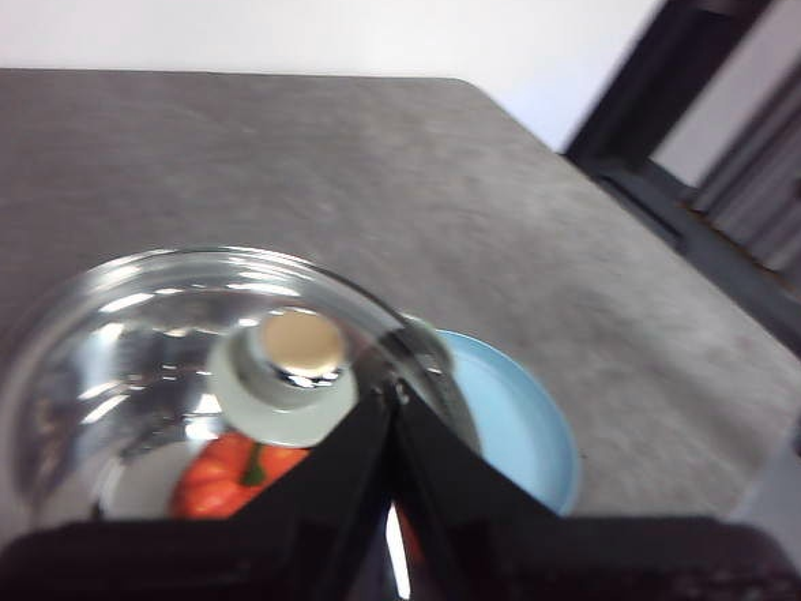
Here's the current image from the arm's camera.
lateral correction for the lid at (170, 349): left
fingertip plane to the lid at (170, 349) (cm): 21.5
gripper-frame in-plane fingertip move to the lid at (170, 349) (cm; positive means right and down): -13.1, 9.9
